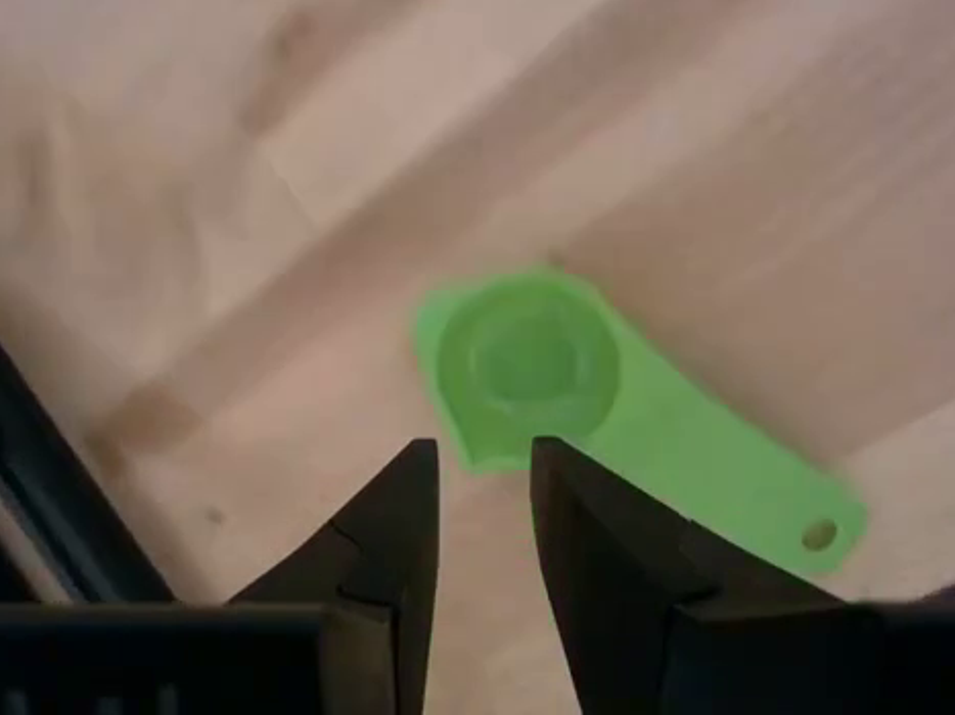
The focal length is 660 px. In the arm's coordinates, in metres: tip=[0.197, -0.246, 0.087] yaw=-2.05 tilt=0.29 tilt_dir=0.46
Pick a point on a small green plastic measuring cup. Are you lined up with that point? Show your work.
Small green plastic measuring cup: pixel (542, 368)
Where the gripper would land: (530, 361)
Gap right in the picture ≈ 0.004 m
Gap up in the picture ≈ -0.003 m
Picture right, in the arm's axes = (cos(yaw), sin(yaw)) = (cos(-2.05), sin(-2.05)) = (-0.461, -0.887)
Picture up, in the arm's axes = (-sin(yaw), cos(yaw)) = (0.887, -0.461)
Move = gap right × picture right + gap up × picture up = 0.004 × (-0.461, -0.887) + (-0.003) × (0.887, -0.461) = (-0.005, -0.002) m
New position = tip + move = (0.197, -0.246) + (-0.005, -0.002) = (0.192, -0.248) m
Length of the move = √((-0.005)² + (-0.002)²) = 0.005 m
Lined up (within 0.02 m)? 0.005 < 0.02, so yes
